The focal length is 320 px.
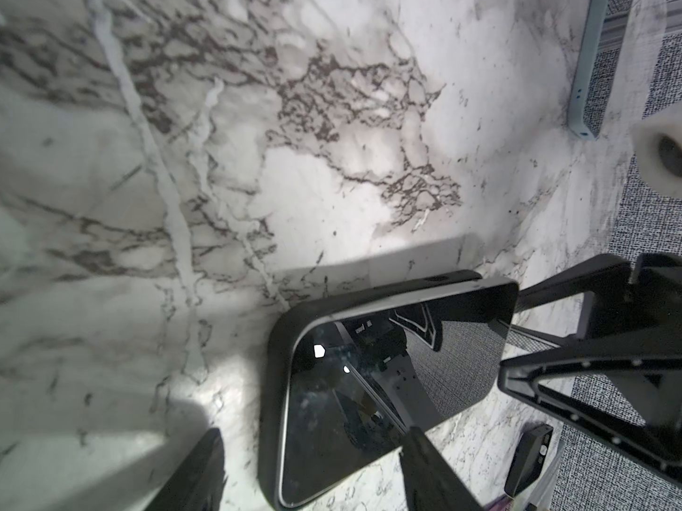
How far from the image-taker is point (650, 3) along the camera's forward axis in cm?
42.8

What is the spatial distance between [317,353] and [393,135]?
0.086 meters

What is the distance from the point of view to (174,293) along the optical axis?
0.078 m

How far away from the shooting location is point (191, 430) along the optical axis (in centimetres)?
8.8

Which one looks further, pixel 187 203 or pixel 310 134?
pixel 310 134

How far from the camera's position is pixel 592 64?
27.6cm

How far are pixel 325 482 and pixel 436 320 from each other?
76 millimetres

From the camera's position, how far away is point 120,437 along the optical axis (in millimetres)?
74

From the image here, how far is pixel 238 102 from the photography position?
3.28 inches

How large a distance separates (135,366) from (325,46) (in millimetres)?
103

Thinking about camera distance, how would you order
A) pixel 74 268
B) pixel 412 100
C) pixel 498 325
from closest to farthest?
pixel 74 268 < pixel 412 100 < pixel 498 325

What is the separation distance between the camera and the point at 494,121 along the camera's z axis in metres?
0.193

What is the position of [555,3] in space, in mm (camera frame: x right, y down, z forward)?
(136, -152, 225)

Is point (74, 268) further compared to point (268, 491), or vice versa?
point (268, 491)

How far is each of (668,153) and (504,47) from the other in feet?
0.292

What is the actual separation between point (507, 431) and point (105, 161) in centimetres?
40.2

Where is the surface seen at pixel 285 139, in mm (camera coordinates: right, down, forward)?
(-17, -33, 96)

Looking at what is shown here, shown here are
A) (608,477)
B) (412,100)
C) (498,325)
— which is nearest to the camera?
(412,100)

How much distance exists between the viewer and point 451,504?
0.066 m

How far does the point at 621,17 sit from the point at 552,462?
64.8 centimetres

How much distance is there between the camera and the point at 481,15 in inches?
6.38

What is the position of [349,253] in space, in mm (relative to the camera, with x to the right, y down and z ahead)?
(3, 0, 125)

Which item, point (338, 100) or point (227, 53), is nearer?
point (227, 53)
